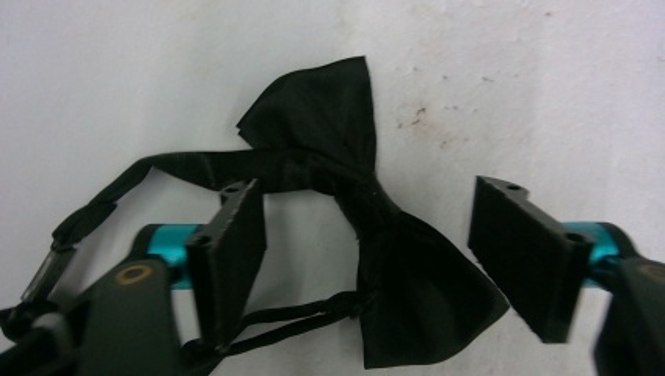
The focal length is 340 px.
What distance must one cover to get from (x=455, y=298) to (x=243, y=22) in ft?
0.375

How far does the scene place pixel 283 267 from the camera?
0.115m

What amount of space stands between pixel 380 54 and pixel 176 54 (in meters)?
0.073

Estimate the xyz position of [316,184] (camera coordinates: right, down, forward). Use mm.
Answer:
(-5, -1, 112)

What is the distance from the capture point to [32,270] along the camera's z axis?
11.3cm

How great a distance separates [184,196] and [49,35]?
0.081 meters

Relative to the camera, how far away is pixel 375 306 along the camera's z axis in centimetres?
10.6

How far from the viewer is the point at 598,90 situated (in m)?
0.123

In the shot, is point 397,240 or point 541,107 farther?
point 541,107

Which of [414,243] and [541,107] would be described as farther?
[541,107]

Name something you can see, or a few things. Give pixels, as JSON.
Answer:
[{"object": "black bow tie", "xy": [369, 235]}]

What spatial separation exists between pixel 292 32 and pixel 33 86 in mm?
92

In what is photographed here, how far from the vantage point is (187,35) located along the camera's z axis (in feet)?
0.396

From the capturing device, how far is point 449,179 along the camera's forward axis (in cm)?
11.8

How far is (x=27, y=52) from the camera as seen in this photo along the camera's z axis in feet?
0.389

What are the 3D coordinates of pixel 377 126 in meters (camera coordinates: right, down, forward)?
(0.016, -0.022, 0.119)

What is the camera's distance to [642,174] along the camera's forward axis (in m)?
0.120

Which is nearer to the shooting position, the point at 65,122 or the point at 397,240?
the point at 397,240
